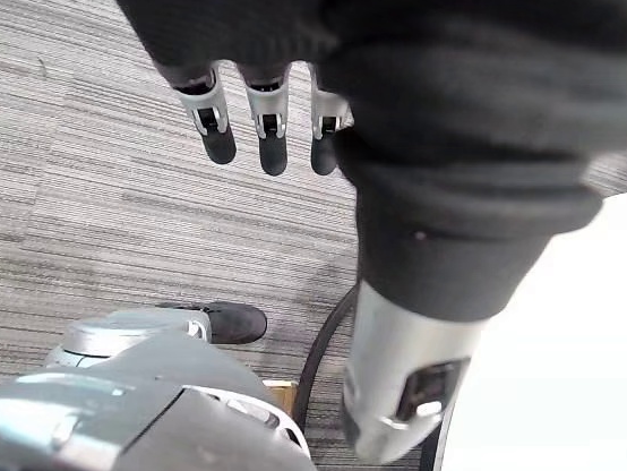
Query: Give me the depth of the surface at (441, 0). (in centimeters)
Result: 3.9 centimeters
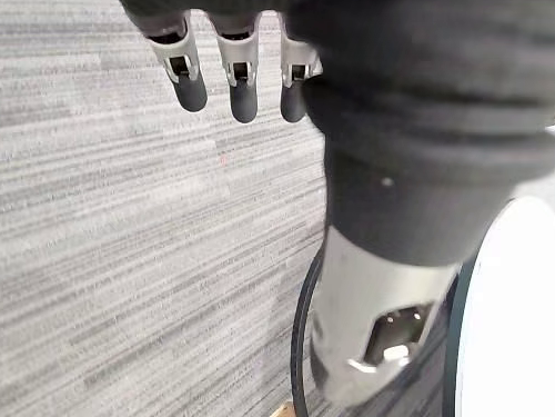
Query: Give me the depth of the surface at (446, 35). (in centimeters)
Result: 4.3 centimeters
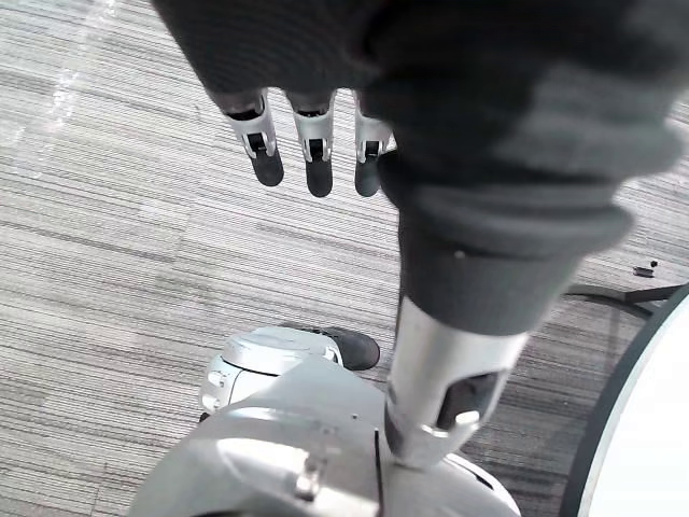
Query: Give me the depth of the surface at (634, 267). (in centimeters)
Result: 71.8 centimeters
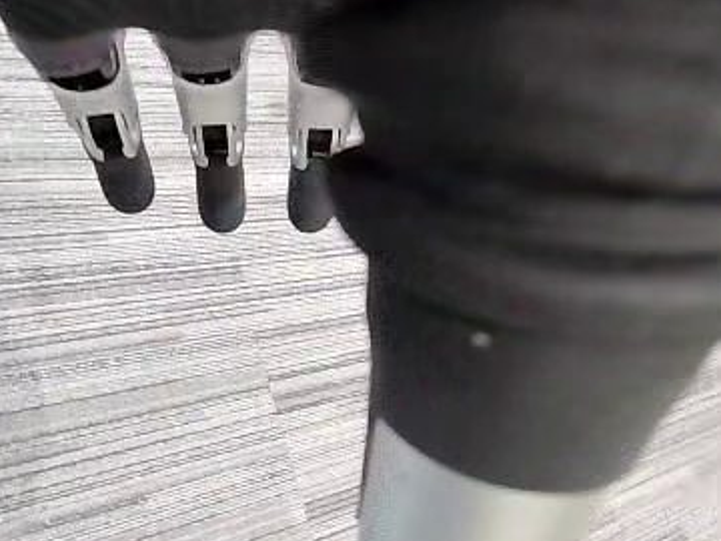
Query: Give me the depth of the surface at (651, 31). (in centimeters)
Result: 4.6 centimeters
